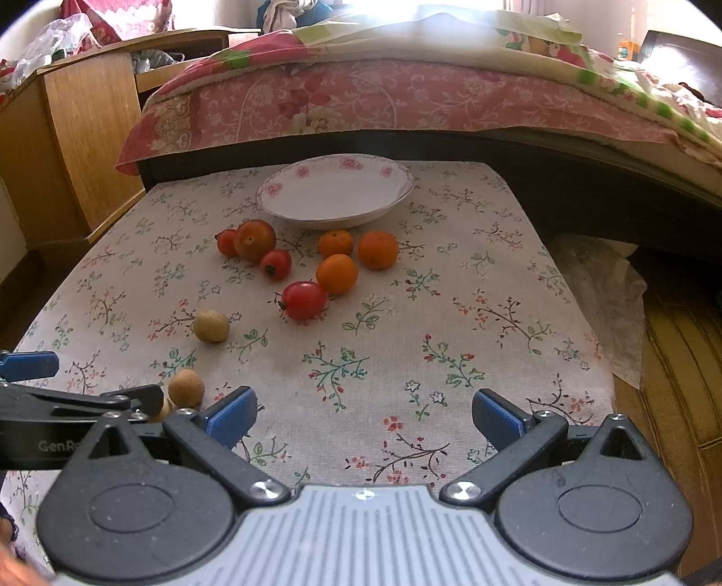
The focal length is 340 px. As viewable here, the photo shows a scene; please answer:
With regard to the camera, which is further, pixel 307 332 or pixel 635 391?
pixel 635 391

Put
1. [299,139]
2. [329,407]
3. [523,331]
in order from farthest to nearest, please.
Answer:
[299,139], [523,331], [329,407]

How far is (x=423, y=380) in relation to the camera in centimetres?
22.3

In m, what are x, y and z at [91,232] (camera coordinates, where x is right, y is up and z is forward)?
(-0.761, 0.224, 0.687)

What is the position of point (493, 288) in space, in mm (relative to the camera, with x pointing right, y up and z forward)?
(114, 21, 280)

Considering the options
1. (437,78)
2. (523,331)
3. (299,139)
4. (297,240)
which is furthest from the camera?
(299,139)

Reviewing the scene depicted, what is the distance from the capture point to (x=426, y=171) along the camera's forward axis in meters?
0.454

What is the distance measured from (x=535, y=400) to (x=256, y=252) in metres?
0.267

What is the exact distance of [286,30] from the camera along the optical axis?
0.394 meters

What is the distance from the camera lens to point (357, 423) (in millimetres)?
204

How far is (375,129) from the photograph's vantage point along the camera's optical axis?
0.443 metres

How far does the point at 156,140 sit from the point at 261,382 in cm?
50.6

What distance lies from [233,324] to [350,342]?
0.101 meters

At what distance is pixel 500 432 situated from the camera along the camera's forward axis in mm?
100

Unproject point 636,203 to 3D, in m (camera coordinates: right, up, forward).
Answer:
(0.520, 0.207, 0.458)

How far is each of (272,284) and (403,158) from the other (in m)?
0.308

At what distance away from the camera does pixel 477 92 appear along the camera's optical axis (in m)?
0.395

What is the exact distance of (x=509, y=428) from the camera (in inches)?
3.68

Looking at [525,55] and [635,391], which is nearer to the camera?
[525,55]

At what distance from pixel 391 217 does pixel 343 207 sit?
0.058m

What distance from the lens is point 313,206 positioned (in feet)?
1.257

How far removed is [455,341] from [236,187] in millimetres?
397

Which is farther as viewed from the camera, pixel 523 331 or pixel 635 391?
pixel 635 391
